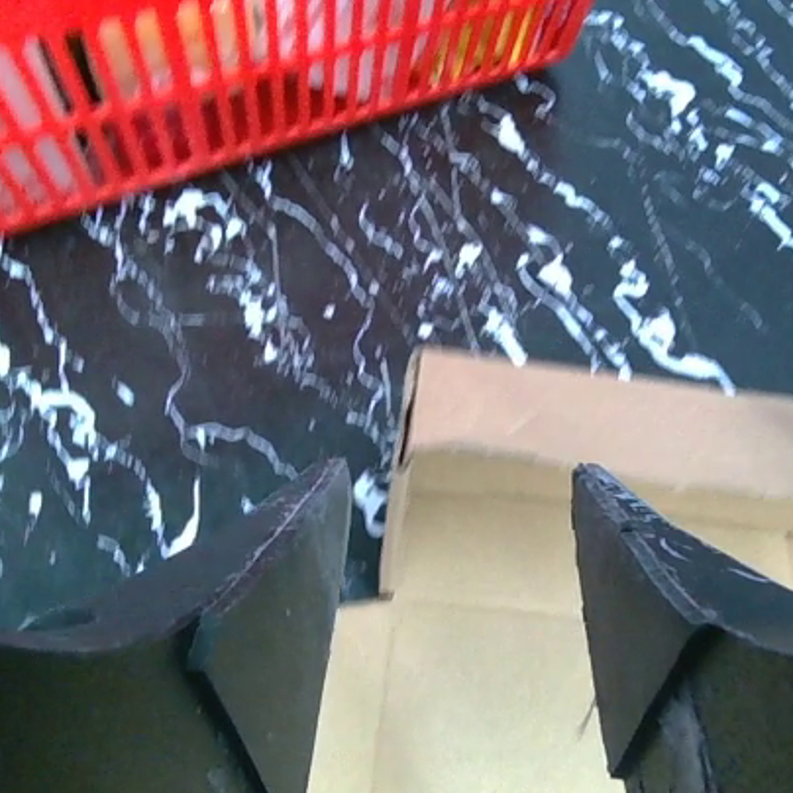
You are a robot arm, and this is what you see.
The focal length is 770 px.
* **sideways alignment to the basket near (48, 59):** 0.17 m to the left
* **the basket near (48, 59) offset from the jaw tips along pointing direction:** 0.22 m
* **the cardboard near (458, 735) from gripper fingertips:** 0.18 m
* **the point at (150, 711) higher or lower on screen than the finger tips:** lower
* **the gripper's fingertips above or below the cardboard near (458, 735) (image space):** above
